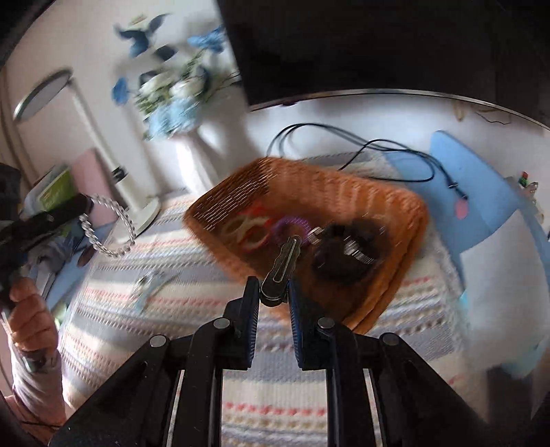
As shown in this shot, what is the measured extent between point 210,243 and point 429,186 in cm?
37.3

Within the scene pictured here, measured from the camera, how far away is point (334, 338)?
69mm

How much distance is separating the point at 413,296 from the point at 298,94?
315mm

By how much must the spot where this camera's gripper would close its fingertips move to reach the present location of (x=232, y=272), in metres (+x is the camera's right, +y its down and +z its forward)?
(-0.042, 0.006, 0.071)

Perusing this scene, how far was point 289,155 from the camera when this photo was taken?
1.501 feet

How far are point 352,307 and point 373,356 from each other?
0.450 ft

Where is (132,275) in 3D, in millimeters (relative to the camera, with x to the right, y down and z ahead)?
(-270, 90, 331)

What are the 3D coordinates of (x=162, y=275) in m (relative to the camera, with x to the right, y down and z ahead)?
(-0.187, 0.078, 0.313)

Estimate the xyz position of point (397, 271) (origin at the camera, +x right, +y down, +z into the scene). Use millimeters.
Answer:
(100, 34, 149)

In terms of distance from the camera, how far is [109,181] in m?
0.505

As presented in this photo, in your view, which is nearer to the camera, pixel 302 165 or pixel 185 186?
pixel 302 165

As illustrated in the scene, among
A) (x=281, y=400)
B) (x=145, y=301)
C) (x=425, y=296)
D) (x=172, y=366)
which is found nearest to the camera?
(x=172, y=366)

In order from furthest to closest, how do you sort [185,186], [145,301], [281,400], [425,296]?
[185,186]
[145,301]
[425,296]
[281,400]

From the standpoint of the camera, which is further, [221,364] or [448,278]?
[448,278]

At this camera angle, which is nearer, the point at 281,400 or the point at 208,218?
the point at 281,400

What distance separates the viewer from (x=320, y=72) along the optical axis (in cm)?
24.6

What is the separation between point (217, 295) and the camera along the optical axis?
0.261 meters

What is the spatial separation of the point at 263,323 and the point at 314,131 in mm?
383

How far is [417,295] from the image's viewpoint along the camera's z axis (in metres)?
0.185

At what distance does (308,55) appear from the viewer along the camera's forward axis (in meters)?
0.229

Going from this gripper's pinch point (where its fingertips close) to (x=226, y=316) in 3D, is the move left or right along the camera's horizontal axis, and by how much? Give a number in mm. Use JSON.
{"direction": "left", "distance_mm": 22}

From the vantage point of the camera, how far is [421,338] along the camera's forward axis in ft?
0.500

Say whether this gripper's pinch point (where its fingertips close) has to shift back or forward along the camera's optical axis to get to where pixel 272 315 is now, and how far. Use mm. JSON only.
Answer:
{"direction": "forward", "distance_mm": 94}

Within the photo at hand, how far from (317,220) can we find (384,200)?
100 millimetres

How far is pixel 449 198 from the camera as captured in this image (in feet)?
0.887

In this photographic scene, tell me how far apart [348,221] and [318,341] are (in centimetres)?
22.5

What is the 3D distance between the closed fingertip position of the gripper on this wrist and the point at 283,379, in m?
0.116
